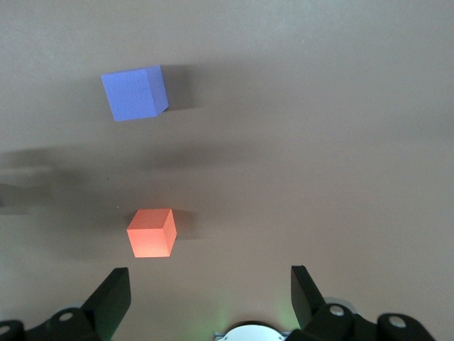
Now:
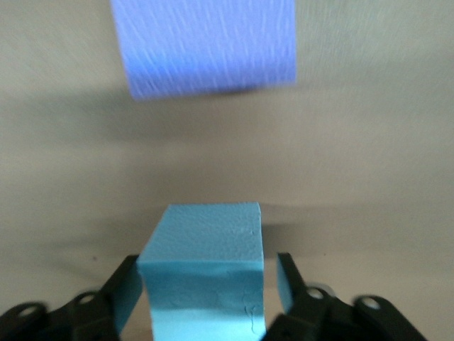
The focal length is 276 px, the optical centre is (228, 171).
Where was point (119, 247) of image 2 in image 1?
[120, 166]
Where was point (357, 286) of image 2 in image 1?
[216, 180]
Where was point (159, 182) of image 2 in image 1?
[133, 139]
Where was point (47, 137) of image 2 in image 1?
[89, 123]
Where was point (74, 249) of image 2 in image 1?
[102, 168]
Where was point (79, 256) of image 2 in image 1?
[105, 170]
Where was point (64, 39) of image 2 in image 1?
[94, 88]
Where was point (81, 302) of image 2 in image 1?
on the gripper
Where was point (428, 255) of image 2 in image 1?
[240, 165]
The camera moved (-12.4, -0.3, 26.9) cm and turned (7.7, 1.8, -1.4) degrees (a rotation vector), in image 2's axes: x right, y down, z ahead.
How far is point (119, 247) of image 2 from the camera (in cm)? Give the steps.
Same point in image 1: (120, 166)
Lens distortion: small
With the camera's turn undone = (120, 166) rotated by (-7.7, -1.8, 1.4) degrees = (109, 201)
Parallax in y = 201 - 247 = -46 px
Pixels from centre = 201 - 171 = 30 px
Depth = (focal length * move down - pixels from centre * move ahead) / parallax = (276 * (-0.3) - 30 * 26.9) / (-46) = (-82.8 - 807) / (-46) = -889.8 / (-46) = 19.3 cm
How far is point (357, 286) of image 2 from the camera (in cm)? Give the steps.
Same point in image 1: (216, 180)
Lens distortion: small
With the camera's turn undone = (216, 180) rotated by (-7.7, -1.8, 1.4) degrees = (206, 217)
Parallax in x = 206 - 357 = -151 px
Pixels from centre = 206 - 228 = -22 px
Depth = (focal length * move right - pixels from centre * move ahead) / parallax = (276 * (-12.4) - (-22) * 26.9) / (-151) = (-3422.4 - (-591.8)) / (-151) = -2830.6 / (-151) = 18.7 cm
